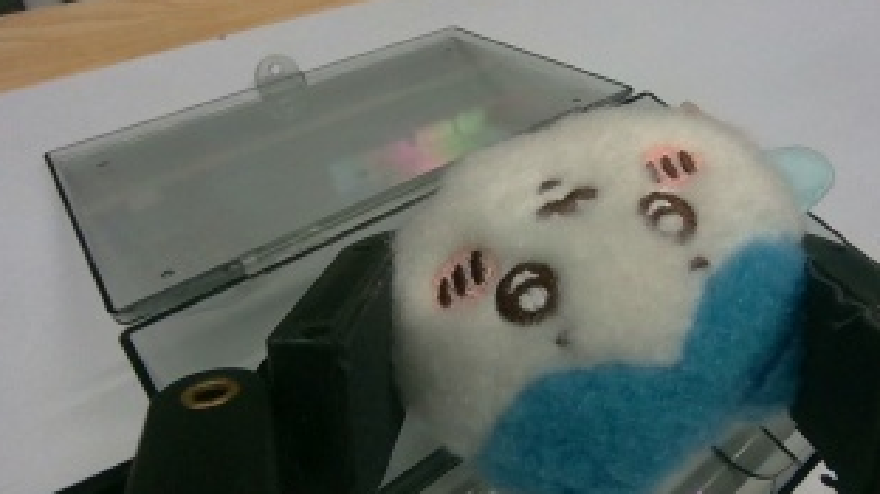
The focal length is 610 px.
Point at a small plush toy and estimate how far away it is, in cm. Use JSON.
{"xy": [596, 278], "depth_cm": 7.0}
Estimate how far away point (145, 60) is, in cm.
27.3
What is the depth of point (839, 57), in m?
0.353
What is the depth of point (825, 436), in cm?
7.2
